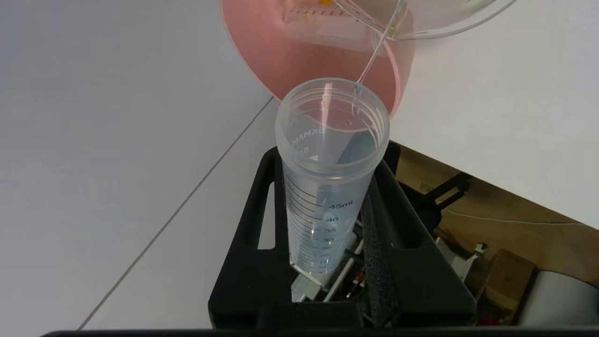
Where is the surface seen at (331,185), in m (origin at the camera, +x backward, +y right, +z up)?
(-0.097, 0.011, -0.006)

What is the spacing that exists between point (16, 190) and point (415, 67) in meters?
0.339

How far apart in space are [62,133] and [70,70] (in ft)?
0.162

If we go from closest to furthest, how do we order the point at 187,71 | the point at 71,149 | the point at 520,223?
the point at 71,149, the point at 187,71, the point at 520,223

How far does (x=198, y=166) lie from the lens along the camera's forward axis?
0.382 metres

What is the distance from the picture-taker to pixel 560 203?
0.291m

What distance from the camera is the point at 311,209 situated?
0.362 ft

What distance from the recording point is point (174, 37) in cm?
27.7

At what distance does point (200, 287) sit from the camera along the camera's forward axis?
0.494m

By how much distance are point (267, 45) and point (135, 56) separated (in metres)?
0.113

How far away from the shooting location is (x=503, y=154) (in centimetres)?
28.6

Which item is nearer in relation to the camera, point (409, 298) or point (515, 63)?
point (409, 298)

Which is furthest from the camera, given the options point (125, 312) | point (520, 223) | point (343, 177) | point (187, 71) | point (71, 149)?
point (520, 223)

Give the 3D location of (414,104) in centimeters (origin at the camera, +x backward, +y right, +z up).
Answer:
(-30.8, 12.1, 6.4)

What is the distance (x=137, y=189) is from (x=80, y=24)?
0.539ft

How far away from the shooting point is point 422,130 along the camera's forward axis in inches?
13.17

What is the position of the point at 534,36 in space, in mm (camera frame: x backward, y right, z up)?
(-191, 152, 83)

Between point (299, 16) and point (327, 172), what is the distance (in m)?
0.212

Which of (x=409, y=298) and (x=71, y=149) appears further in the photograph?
(x=71, y=149)

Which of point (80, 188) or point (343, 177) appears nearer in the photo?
point (343, 177)

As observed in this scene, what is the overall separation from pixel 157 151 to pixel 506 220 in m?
1.551

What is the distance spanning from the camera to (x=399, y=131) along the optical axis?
36.2 cm

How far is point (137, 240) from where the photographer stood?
34.7 centimetres
